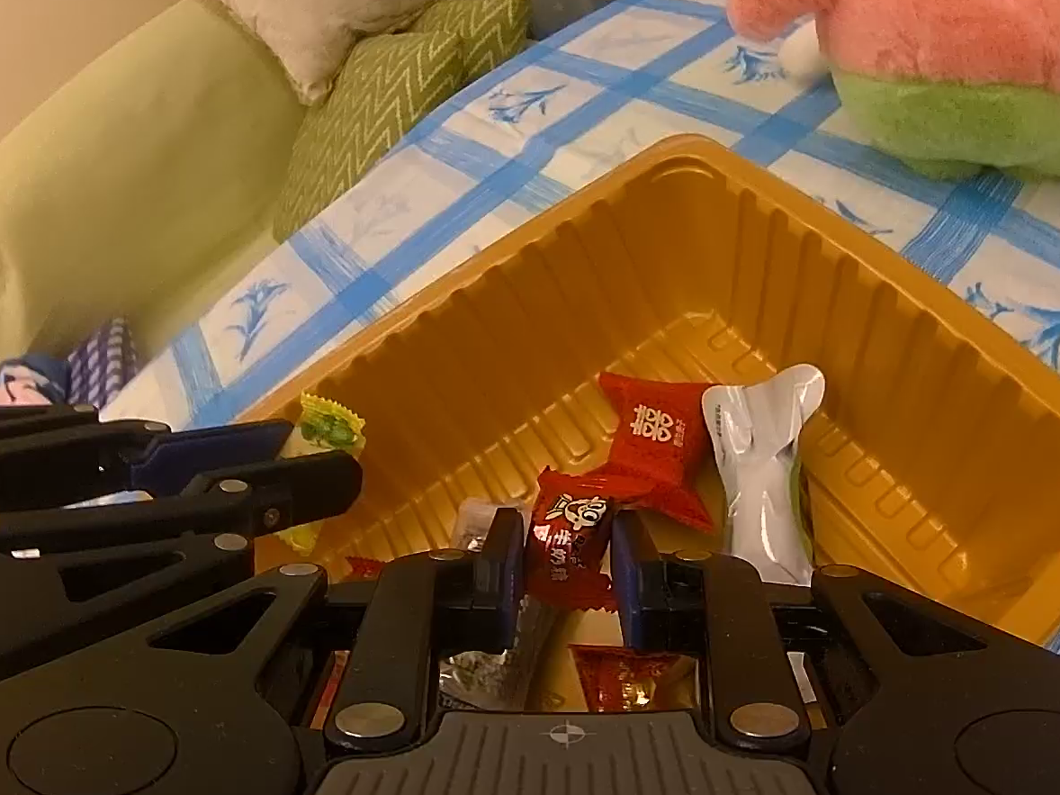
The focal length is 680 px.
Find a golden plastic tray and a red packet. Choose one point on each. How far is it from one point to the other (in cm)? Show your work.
Golden plastic tray: at (960, 471), depth ≈ 17.8 cm
Red packet: at (660, 442), depth ≈ 21.4 cm
Gap in the image plane ≈ 9.0 cm
Depth gap = 21.4 - 17.8 = 3.6 cm
Straight-line distance = √(gap in the image plane² + depth gap²) = √(9.0² + 3.6²) = 9.7 cm
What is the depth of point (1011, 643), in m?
0.06
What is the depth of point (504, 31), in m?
0.86
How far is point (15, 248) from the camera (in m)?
0.84
